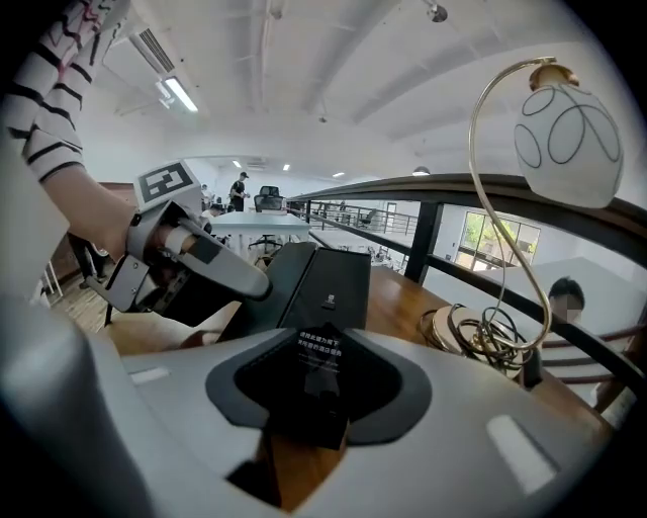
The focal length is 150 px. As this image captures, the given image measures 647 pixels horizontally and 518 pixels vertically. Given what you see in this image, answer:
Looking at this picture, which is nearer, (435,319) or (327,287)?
(327,287)

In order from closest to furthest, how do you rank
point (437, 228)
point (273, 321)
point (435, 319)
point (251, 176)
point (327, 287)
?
point (273, 321) → point (327, 287) → point (435, 319) → point (437, 228) → point (251, 176)

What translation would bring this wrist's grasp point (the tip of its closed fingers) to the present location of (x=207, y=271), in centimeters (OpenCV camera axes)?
(-9.0, -4.0, 0.8)

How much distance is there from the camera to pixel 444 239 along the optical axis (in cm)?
504.0

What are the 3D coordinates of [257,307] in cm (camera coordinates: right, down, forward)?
(-6.0, 4.8, 13.7)

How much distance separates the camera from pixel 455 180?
11.13 inches

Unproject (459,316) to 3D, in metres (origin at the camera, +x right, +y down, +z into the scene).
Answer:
(0.216, 0.092, 0.181)

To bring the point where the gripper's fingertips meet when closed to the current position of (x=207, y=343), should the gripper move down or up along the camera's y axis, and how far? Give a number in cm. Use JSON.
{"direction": "down", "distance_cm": 5.3}

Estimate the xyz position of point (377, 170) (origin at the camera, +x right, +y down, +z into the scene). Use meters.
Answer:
(1.808, -2.738, 4.316)

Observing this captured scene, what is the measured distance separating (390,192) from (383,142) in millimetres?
5081

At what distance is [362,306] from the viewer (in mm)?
135

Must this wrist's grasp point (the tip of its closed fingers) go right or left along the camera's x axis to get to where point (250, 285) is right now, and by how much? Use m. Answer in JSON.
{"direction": "left", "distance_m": 0.056}

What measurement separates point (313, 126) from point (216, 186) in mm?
4161

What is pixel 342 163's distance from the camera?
4105mm

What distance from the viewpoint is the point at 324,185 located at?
507.8cm

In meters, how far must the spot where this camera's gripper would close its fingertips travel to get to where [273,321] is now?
0.043

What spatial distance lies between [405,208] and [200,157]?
23.272ft

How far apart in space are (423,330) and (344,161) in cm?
490.9

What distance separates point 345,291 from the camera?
149mm

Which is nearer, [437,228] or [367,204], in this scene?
[437,228]

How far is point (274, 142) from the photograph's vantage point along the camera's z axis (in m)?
3.569

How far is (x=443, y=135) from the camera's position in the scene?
291.5cm

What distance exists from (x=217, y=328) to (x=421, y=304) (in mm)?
346

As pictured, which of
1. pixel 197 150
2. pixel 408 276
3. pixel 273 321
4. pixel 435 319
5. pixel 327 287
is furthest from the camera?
pixel 197 150

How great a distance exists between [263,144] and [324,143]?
1.699 meters

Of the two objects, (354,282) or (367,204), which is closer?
(354,282)

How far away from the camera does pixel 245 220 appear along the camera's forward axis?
1.120 meters
